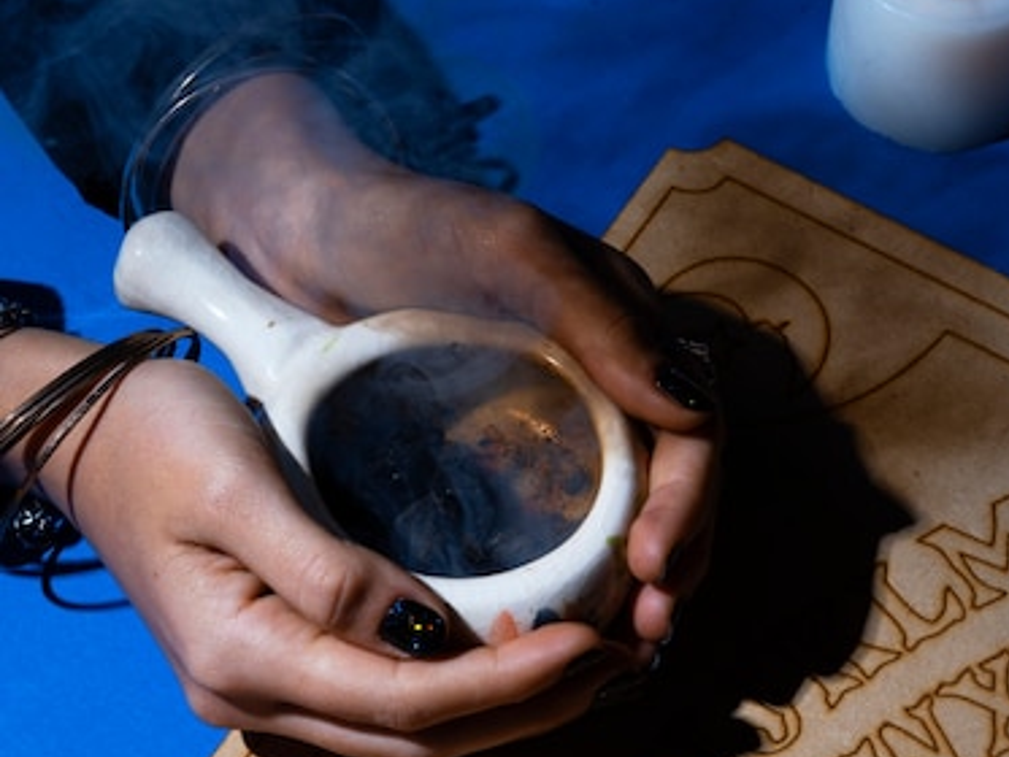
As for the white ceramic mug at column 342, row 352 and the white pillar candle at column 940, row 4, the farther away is the white pillar candle.
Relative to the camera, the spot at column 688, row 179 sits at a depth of 98.8 cm.
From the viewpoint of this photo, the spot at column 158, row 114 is 97.1 cm away.
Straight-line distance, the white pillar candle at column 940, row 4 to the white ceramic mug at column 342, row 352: 24.0 cm.
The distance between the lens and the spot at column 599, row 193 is 100.8 cm.
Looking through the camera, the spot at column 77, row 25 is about 100.5 cm away.
